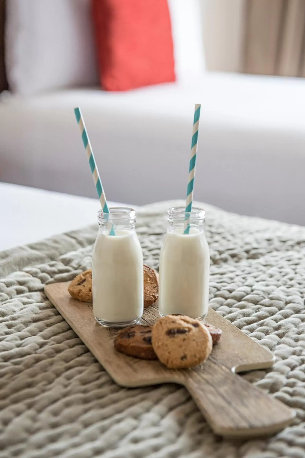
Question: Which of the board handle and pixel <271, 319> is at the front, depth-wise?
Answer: board handle

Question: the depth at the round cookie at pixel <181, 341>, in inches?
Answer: 28.7

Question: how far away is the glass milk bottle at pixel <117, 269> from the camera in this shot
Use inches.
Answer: 31.5

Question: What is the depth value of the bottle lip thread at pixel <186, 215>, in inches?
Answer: 31.9

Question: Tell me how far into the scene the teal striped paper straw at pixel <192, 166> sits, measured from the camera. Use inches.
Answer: 31.4

